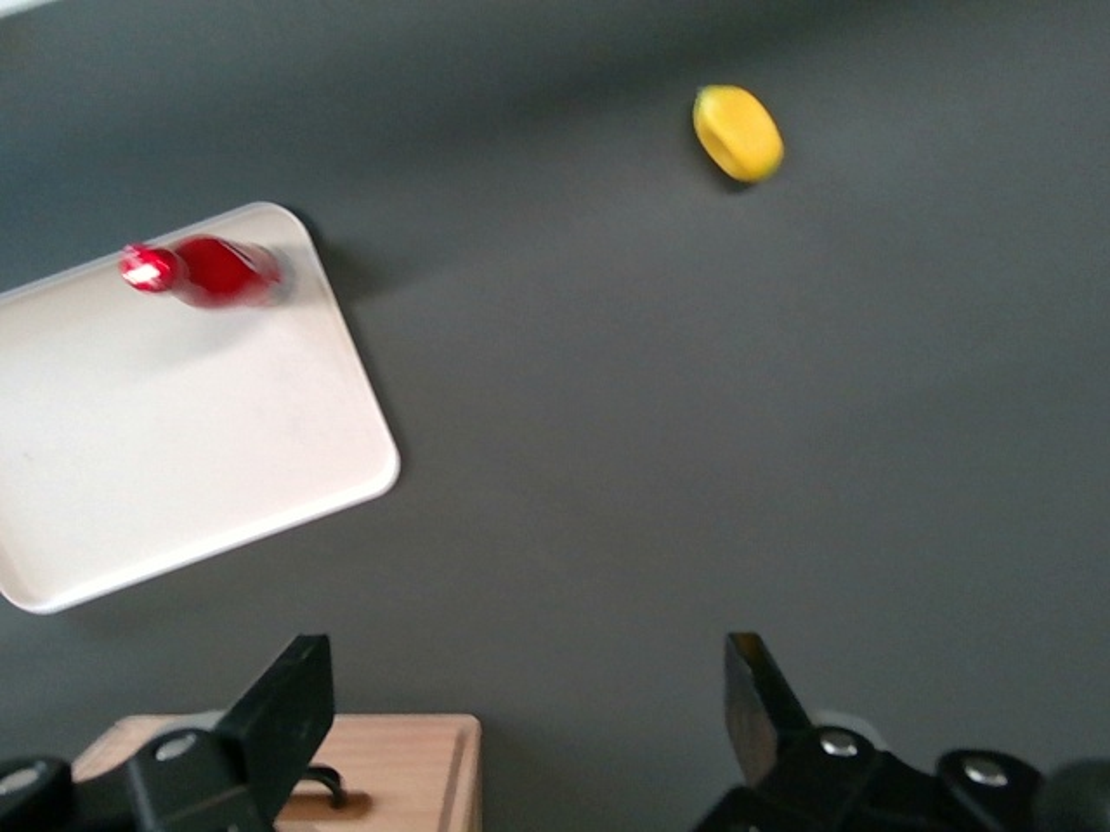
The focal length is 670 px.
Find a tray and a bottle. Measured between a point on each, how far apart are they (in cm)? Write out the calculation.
Tray: at (176, 432), depth ~ 58.1 cm
Bottle: at (202, 269), depth ~ 43.0 cm
Gap in the image plane ~ 15.1 cm
Depth gap = 58.1 - 43.0 = 15.1 cm
Distance = sqrt(gap in the image plane**2 + depth gap**2) = sqrt(15.1**2 + 15.1**2) = 21.4 cm
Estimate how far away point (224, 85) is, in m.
0.543
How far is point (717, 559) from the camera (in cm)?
62.7
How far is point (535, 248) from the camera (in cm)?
57.6
